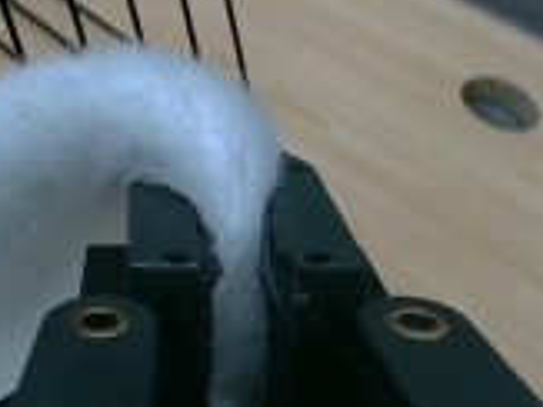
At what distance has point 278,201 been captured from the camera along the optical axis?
9.7 cm

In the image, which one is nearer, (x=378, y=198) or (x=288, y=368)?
(x=288, y=368)

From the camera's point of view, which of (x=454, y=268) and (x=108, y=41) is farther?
(x=108, y=41)

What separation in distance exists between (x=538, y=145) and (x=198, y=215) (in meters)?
0.396

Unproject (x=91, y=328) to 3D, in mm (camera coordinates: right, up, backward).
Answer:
(-18, -12, -70)

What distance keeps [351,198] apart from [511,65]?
0.182 meters

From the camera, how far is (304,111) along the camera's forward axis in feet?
1.410

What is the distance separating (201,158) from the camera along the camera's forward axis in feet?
0.334

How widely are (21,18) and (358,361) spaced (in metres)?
0.414

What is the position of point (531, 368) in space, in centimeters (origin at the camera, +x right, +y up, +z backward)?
(11.4, -7.3, -35.3)

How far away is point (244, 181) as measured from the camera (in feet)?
0.329

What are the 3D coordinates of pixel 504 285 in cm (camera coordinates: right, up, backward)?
(11.2, -3.9, -38.0)

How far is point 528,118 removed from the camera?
18.51 inches

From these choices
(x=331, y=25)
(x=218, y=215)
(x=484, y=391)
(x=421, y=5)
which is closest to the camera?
(x=484, y=391)

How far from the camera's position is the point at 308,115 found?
1.408 feet

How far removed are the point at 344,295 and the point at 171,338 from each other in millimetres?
19

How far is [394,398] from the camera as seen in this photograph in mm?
65

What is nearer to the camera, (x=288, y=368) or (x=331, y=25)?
(x=288, y=368)

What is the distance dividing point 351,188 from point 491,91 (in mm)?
140

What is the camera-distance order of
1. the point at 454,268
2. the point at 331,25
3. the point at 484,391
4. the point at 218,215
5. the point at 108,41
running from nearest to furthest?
1. the point at 484,391
2. the point at 218,215
3. the point at 454,268
4. the point at 108,41
5. the point at 331,25

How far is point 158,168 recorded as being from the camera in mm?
106

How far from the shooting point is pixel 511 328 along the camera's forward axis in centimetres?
36.3

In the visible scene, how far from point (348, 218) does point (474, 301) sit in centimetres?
7.1
